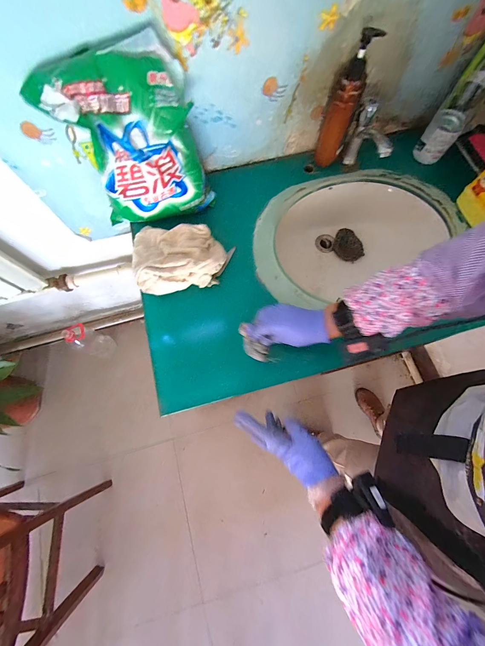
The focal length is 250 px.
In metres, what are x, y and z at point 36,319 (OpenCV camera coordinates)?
(-0.851, -0.013, 1.045)

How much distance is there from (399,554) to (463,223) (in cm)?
63.2

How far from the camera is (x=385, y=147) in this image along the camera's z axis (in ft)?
1.607

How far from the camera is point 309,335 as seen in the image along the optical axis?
440 mm

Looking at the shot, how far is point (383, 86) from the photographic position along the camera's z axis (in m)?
0.537

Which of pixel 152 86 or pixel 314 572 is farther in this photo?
pixel 314 572

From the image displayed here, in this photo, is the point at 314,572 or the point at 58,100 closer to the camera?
the point at 58,100

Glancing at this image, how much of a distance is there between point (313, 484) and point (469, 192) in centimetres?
64.8

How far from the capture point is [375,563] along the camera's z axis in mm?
274

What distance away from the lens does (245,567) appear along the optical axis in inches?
42.35

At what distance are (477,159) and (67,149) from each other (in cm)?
84.7

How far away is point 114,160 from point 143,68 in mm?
142

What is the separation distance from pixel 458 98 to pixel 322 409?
107.4cm

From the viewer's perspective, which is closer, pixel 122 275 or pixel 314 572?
pixel 122 275

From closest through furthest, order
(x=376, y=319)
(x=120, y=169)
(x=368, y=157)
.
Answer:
1. (x=376, y=319)
2. (x=120, y=169)
3. (x=368, y=157)

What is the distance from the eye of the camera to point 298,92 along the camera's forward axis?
0.510 metres

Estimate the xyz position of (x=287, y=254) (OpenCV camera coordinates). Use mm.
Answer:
(125, -192, 709)

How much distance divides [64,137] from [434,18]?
0.684 m

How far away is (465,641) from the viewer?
0.708 feet

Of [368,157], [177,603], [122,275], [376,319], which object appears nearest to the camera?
[376,319]

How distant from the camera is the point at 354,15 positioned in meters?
0.413

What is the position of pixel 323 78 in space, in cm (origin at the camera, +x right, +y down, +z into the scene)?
(15.8, -48.0, 49.6)

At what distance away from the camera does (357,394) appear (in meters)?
1.180
